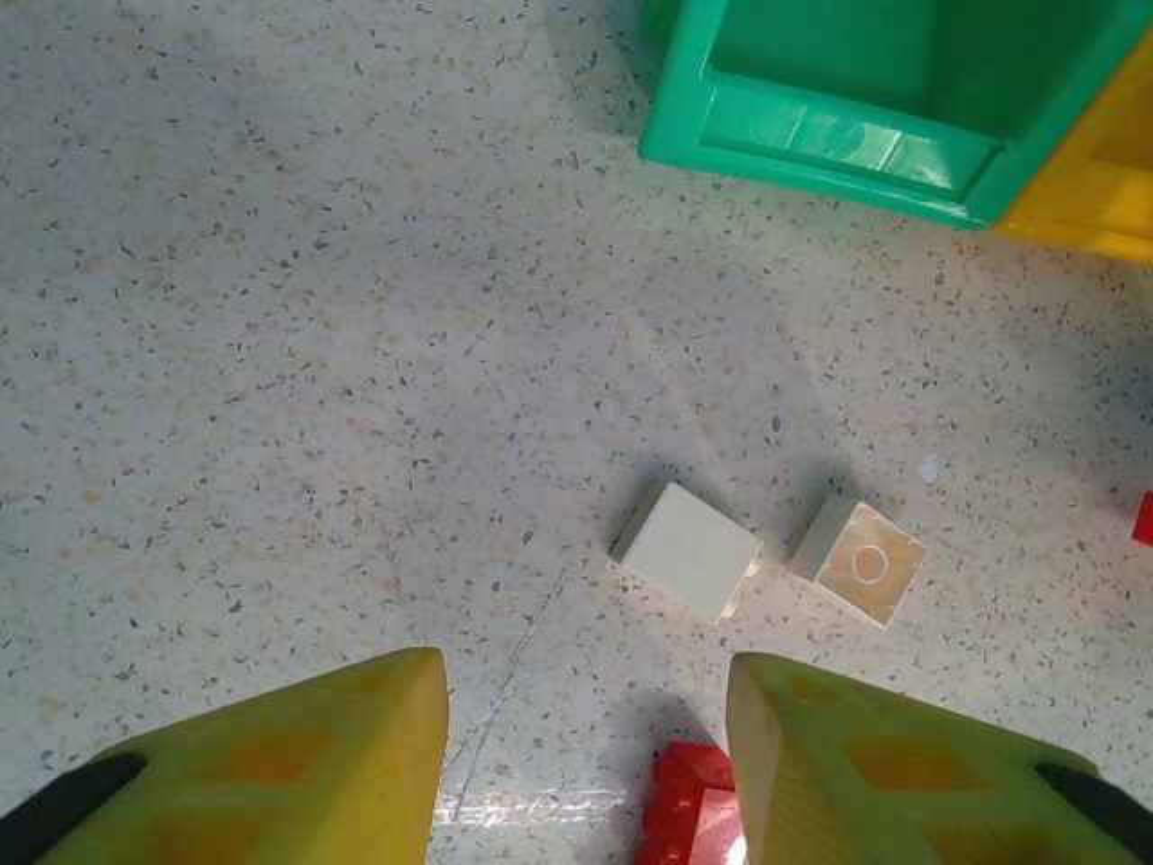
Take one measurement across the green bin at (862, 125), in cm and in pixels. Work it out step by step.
Actual size ~ 12.4 cm
Opposite edges: (653, 113), (1080, 113)
Size in pixels = 1080 - 653 = 427 px
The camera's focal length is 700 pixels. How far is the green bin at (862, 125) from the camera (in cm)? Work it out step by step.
Depth = focal length * actual size / size in pixels = 700 * 12.4 / 427 = 20.3 cm
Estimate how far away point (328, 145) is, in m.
0.219
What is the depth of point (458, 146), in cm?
22.7
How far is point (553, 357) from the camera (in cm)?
23.2
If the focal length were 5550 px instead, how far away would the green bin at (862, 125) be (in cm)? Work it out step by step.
Depth = focal length * actual size / size in pixels = 5550 * 12.4 / 427 = 161.2 cm
